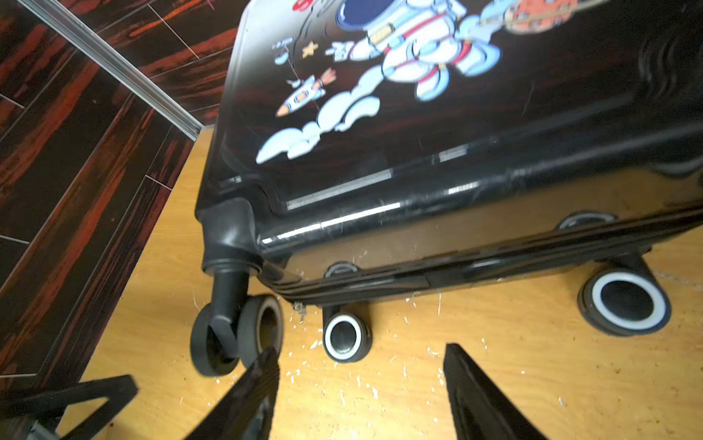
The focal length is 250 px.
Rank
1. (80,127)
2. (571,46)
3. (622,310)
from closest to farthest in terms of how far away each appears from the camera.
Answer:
(571,46)
(622,310)
(80,127)

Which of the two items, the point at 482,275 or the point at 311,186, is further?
the point at 482,275

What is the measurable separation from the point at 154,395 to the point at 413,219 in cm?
55.1

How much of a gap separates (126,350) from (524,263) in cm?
68.6

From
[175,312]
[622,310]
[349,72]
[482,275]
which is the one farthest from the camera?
[175,312]

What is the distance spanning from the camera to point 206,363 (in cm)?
16.6

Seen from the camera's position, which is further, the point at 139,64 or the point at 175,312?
the point at 139,64

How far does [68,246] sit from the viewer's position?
537 millimetres

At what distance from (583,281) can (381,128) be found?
291mm

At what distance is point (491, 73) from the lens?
5.21 inches

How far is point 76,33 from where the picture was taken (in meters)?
0.525

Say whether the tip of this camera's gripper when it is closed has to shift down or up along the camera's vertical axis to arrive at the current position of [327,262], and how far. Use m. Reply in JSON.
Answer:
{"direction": "up", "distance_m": 0.022}

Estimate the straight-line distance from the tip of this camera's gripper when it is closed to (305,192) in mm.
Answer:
94

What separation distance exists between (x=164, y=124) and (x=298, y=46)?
0.695 m

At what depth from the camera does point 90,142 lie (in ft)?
1.845

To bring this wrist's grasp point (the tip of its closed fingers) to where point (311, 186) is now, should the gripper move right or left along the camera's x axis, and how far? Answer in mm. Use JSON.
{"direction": "left", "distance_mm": 26}

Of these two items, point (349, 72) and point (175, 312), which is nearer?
point (349, 72)

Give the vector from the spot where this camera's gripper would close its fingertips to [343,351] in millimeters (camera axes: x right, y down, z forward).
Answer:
(-11, 94, 192)

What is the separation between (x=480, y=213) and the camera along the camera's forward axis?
13.4cm

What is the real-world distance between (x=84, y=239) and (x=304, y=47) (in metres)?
0.695

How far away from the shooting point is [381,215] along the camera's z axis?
139 millimetres

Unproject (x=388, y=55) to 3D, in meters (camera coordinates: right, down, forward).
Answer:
(0.024, -0.102, 0.165)

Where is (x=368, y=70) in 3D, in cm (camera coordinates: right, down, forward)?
(1.0, -9.3, 16.7)

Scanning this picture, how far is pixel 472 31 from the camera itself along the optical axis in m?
0.146

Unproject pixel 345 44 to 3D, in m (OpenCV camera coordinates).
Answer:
(-0.006, -0.122, 0.185)

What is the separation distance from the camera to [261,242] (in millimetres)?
163

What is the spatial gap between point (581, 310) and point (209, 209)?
0.364 meters
